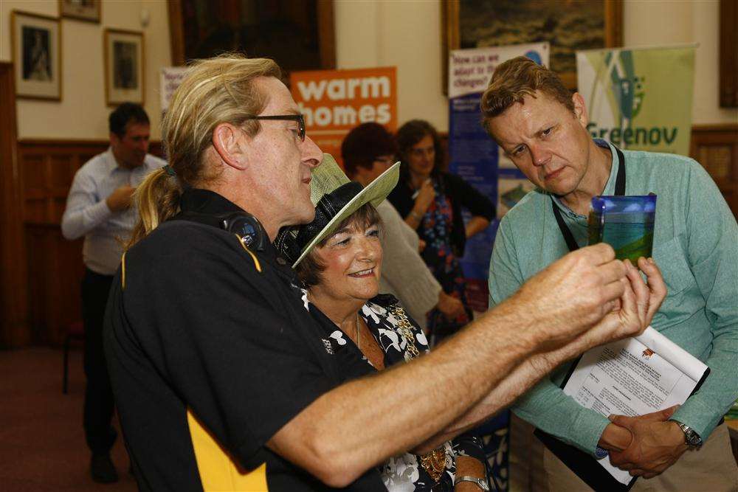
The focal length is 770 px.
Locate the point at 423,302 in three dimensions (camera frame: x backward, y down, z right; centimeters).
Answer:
(-371, 27, 27)

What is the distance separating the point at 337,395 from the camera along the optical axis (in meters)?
1.11

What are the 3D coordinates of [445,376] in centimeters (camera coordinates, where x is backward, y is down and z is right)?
(-114, 19, 11)

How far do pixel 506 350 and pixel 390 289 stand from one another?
2524mm

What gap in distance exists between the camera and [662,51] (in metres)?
5.05

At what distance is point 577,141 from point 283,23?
707cm

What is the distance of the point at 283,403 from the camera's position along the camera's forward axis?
1.09 metres

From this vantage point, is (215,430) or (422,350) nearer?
(215,430)

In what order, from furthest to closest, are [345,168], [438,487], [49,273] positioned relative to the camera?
[49,273]
[345,168]
[438,487]

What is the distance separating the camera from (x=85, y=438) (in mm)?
5316

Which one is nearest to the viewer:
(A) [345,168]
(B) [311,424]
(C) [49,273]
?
(B) [311,424]

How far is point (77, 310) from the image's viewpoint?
813cm

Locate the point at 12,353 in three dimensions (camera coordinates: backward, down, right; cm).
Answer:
(-782, 110, -362)

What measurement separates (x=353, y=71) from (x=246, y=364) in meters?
5.14

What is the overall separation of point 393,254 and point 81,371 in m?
4.69

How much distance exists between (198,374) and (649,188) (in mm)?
1381

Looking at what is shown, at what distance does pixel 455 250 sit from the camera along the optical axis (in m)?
4.90

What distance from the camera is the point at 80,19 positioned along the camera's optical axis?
8.48m

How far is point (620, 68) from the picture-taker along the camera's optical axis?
17.2ft

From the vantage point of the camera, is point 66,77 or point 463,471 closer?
point 463,471

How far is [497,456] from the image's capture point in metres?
3.19

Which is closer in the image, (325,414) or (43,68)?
(325,414)

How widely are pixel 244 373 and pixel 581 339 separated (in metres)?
0.63
